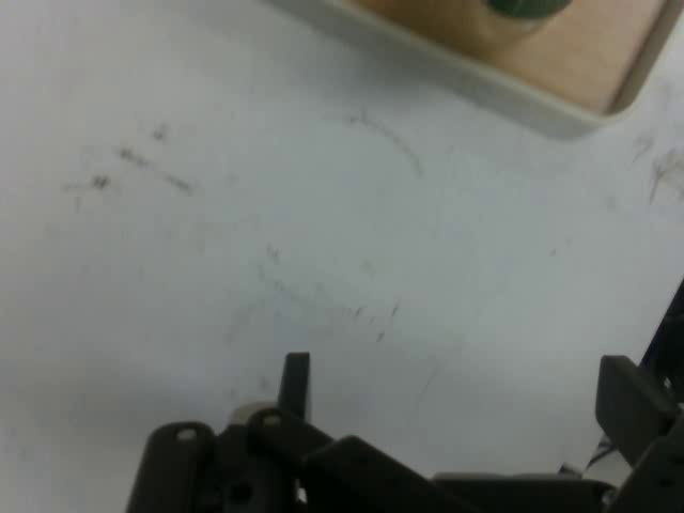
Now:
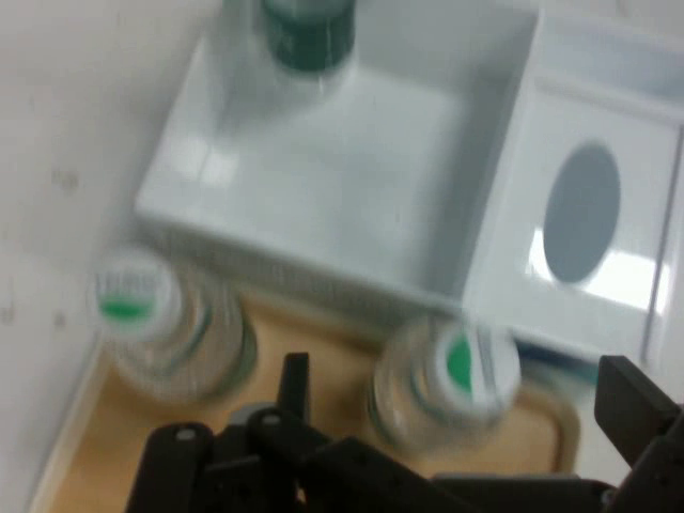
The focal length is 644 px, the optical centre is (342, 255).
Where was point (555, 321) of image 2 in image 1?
out of view
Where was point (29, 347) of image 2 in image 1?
out of view
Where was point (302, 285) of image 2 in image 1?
out of view
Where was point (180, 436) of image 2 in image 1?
on the gripper
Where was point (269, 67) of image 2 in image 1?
out of view
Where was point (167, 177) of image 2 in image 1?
out of view
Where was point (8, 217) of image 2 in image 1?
out of view
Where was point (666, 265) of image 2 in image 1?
out of view
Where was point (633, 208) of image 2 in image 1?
out of view
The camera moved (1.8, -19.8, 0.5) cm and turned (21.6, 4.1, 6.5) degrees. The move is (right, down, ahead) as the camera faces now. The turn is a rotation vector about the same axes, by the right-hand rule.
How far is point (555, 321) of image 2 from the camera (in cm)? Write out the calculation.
Match in image 1: out of view, so can't triangulate
Estimated depth ≈ 38.7 cm
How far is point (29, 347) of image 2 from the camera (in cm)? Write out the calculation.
Match in image 1: out of view, so can't triangulate
Estimated depth ≈ 41.8 cm
